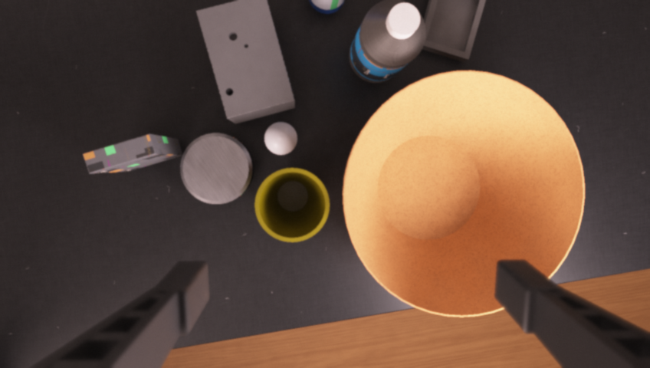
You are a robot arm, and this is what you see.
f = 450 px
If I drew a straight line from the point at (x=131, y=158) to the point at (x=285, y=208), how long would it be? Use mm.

197

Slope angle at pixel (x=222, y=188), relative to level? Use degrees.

0

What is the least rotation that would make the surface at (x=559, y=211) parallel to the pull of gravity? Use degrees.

11

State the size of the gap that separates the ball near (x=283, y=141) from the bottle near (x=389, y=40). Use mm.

107

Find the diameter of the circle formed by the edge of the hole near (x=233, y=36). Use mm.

9

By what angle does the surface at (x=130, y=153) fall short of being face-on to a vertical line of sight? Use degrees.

0

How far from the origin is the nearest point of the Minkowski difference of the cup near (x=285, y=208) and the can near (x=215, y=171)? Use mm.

26

